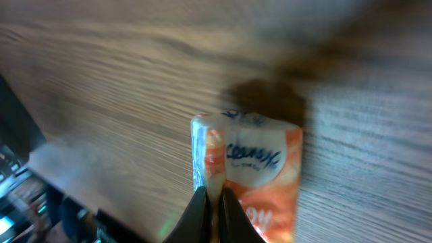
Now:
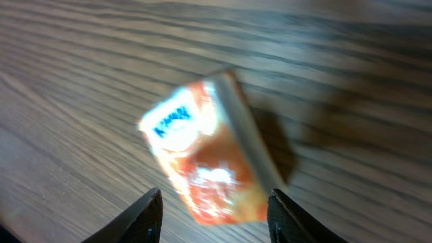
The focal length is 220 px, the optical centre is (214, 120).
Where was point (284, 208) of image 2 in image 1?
on the gripper
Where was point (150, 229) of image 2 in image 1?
on the gripper
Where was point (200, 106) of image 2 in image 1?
moved
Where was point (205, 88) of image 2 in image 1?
moved
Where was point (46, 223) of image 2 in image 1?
out of view
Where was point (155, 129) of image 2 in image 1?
moved
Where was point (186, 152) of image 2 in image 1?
moved
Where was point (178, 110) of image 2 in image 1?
moved
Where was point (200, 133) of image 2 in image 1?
moved
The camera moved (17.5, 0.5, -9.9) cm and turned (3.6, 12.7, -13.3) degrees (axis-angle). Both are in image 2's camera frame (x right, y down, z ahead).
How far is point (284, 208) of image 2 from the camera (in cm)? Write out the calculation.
In image 1: it moves with the camera, so can't triangulate
Estimated depth ≈ 7.4 cm
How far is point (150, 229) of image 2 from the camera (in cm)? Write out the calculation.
In image 1: it moves with the camera, so can't triangulate
Estimated depth ≈ 8.0 cm
